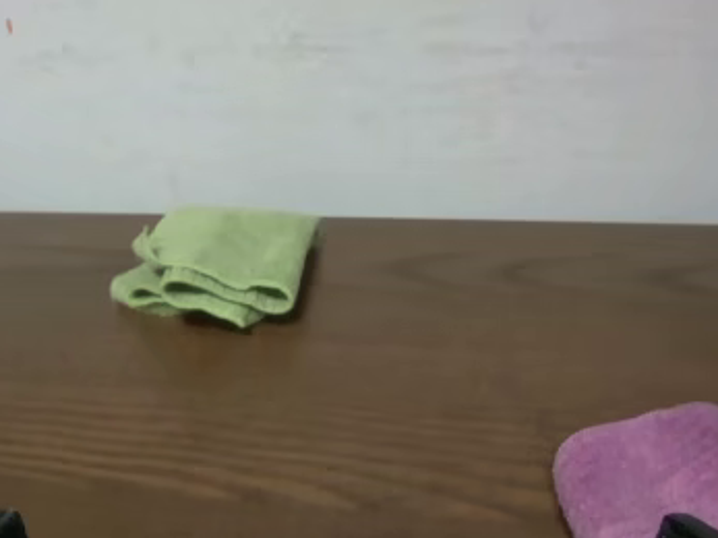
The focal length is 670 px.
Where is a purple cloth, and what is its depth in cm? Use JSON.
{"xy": [683, 458], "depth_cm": 32.7}
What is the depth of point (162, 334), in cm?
47.0
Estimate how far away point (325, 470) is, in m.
0.347
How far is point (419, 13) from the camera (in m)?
0.562
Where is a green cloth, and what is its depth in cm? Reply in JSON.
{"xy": [224, 255], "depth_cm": 48.3}
